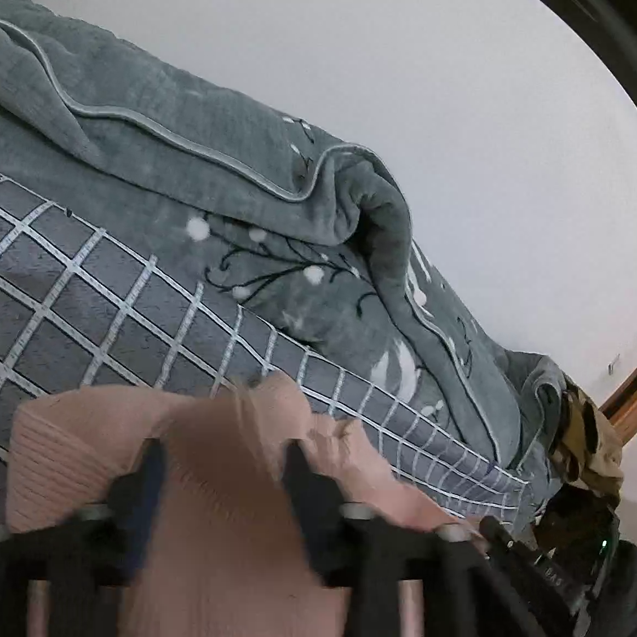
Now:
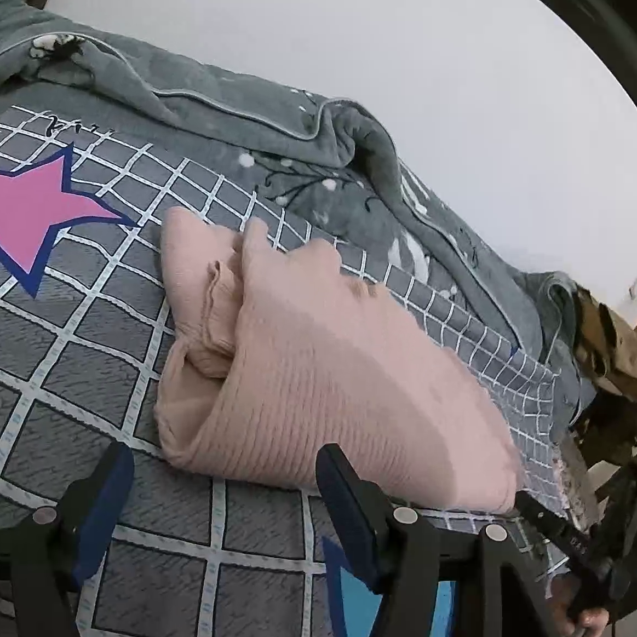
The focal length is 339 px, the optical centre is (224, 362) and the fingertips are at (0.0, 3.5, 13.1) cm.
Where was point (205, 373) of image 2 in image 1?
out of view
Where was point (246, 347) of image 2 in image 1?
out of view
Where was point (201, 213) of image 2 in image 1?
[99, 350]
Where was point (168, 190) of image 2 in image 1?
[48, 310]
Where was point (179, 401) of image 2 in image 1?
out of view
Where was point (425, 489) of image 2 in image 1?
out of view
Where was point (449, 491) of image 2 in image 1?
out of view
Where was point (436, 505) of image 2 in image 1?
out of view
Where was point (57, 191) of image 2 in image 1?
out of view
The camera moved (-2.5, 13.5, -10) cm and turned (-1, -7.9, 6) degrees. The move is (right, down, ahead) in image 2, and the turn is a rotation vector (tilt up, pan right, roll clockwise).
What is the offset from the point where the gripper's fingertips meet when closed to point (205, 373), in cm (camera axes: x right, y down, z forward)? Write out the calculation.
Same point in image 1: out of view, so can't triangulate
Estimated depth ≈ 15.2 cm
Right of the camera = (x - centre x) * depth / focal length = (205 - 224) * 15.2 / 339 = -0.9 cm
Down from the camera = (y - centre y) * depth / focal length = (373 - 362) * 15.2 / 339 = 0.5 cm
From the fingertips = (right, down, depth) - fingertips = (-0.9, 0.5, 15.2) - (0.0, 3.5, 13.1) = (-0.9, -3.0, 2.1) cm
Between the fingers? no
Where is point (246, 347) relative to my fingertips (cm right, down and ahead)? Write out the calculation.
Same point in image 1: out of view, so can't triangulate
Estimated depth ≈ 14.5 cm
Right of the camera = (x - centre x) * depth / focal length = (246 - 224) * 14.5 / 339 = 0.9 cm
Down from the camera = (y - centre y) * depth / focal length = (347 - 362) * 14.5 / 339 = -0.6 cm
From the fingertips = (right, down, depth) - fingertips = (0.9, -0.6, 14.5) - (0.0, 3.5, 13.1) = (0.9, -4.1, 1.4) cm
Between the fingers? no
